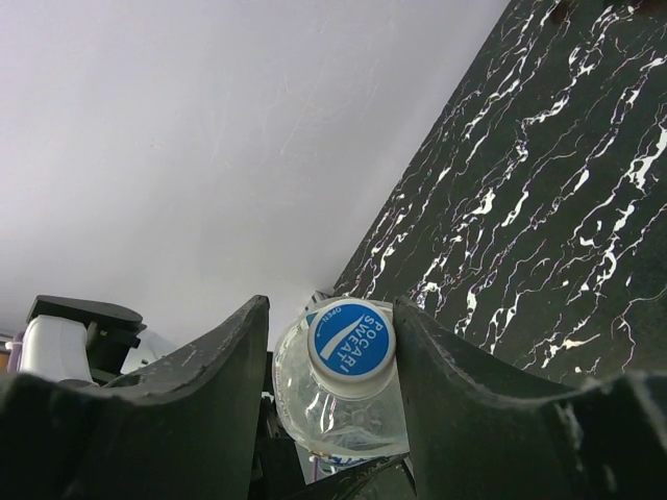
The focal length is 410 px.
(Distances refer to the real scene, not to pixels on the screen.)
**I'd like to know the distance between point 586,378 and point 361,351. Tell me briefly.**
Roughly 34 centimetres in a straight line.

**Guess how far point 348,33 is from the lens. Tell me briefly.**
Roughly 68 centimetres.

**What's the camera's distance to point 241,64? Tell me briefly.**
About 66 centimetres from the camera.

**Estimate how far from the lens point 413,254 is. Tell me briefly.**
Its depth is about 66 centimetres.

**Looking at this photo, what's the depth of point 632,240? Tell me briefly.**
39 centimetres.

